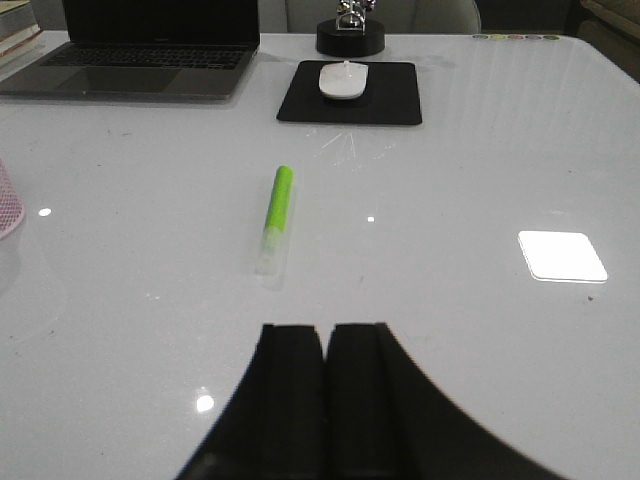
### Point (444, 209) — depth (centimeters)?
41.4 centimeters

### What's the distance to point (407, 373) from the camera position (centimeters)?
9.2 centimeters

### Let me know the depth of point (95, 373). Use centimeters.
28.6 centimeters

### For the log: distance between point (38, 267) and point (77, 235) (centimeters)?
4.0 centimeters

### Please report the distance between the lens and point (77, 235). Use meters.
0.391 meters

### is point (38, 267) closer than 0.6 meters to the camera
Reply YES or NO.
YES

